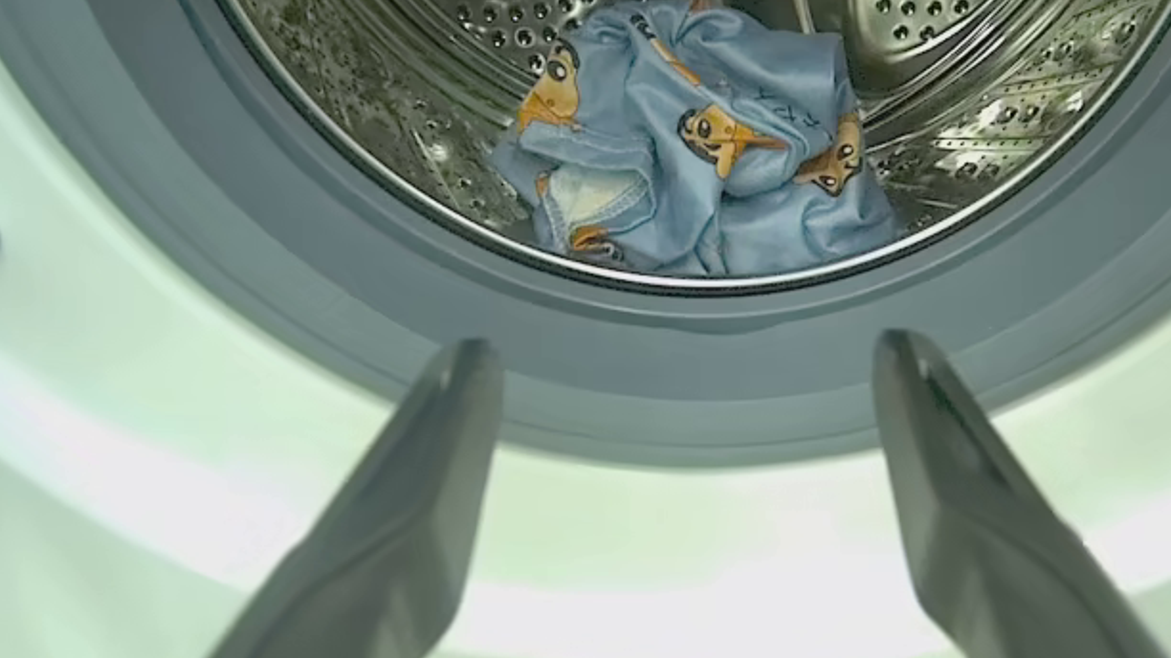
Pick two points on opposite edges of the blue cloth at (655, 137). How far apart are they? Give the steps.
True size ≈ 14.4 cm
Opposite edges: (508, 137), (860, 137)
Size in pixels = 860 - 508 = 352 px
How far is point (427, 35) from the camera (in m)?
0.592
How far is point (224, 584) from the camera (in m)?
0.280
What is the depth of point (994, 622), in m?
0.074
